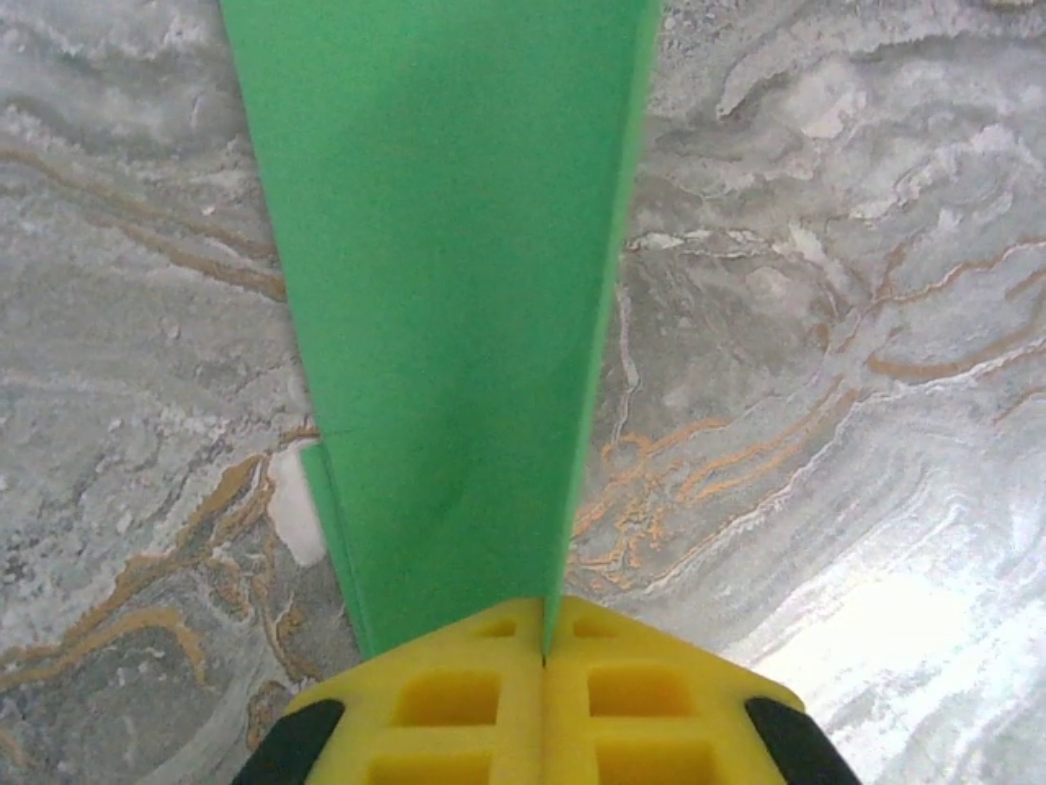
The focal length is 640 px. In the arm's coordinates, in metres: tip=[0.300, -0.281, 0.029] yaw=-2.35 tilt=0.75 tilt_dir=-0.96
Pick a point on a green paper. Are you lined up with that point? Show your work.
Green paper: pixel (448, 143)
Going straight down, the gripper lands at: (528, 629)
Offset right in the picture ≈ -0.016 m
Offset up in the picture ≈ 0.085 m
Picture right, in the arm's axes = (cos(yaw), sin(yaw)) = (cos(-2.35), sin(-2.35)) = (-0.703, -0.711)
Picture up, in the arm's axes = (-sin(yaw), cos(yaw)) = (0.711, -0.703)
Move = offset right * picture right + offset up * picture up = -0.016 * (-0.703, -0.711) + 0.085 * (0.711, -0.703) = (0.072, -0.048) m
New position = tip + move = (0.300, -0.281) + (0.072, -0.048) = (0.372, -0.329) m
Length of the move = sqrt(0.072^2 + (-0.048)^2) = 0.087 m
Lined up (within 0.02 m)? 0.087 >= 0.02, so no
